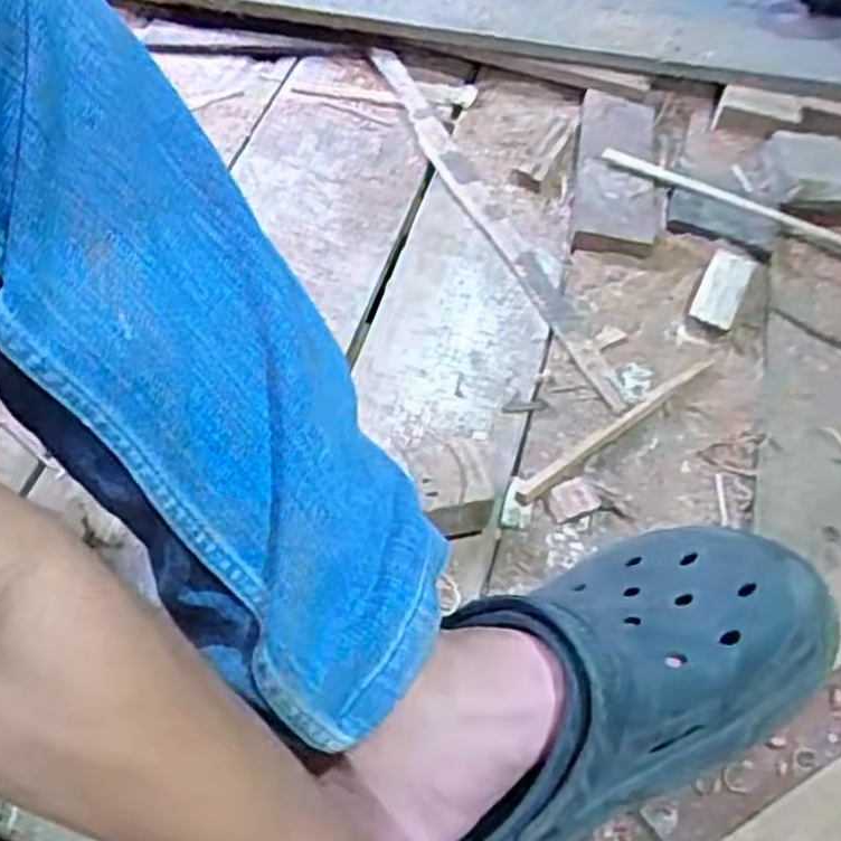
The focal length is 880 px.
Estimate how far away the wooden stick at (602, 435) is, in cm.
70.0
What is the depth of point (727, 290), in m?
0.778
